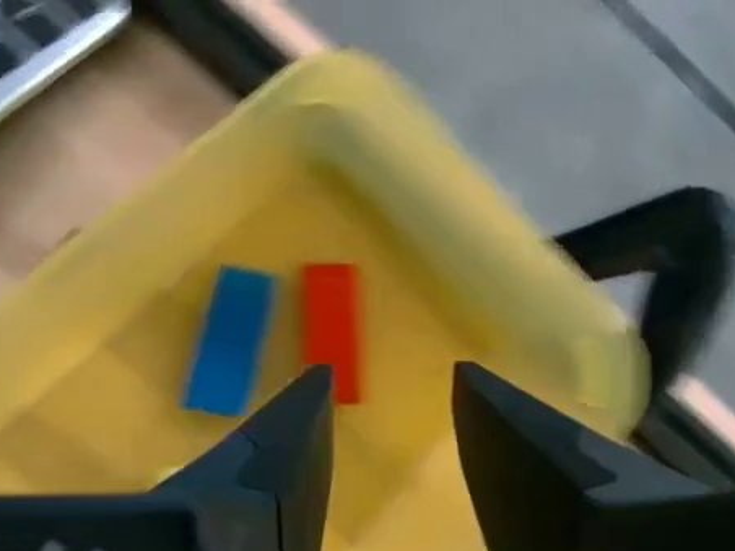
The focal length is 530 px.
The gripper's remaining advance to be level with the blue eraser at (228, 340) is 61 mm.
The remaining forward travel before the fingers are even with the red eraser at (332, 330) is 68 mm.
The side offset from the fingertips to the red eraser at (332, 330) works out to 17 mm left.
